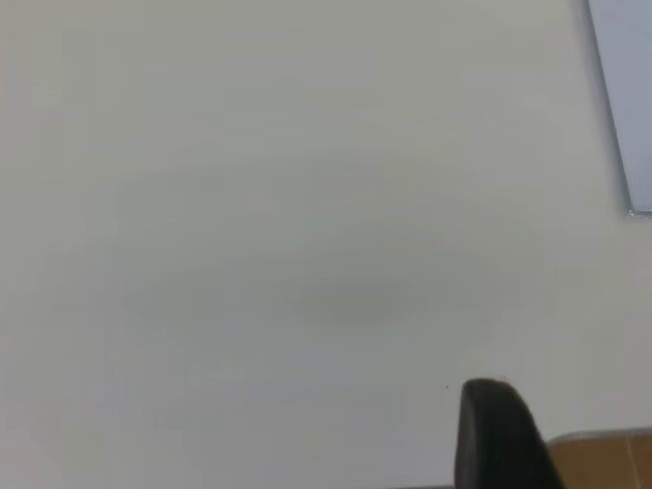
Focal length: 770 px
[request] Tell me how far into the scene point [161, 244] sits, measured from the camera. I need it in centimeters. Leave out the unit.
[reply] 52.6
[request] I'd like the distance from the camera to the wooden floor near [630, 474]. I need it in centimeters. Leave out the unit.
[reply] 128.2
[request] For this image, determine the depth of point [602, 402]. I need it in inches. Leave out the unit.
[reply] 18.3
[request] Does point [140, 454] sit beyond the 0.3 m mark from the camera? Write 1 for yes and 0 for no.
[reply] 1
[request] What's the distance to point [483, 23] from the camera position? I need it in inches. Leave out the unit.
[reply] 23.3
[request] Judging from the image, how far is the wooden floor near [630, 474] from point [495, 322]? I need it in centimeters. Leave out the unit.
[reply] 94.4
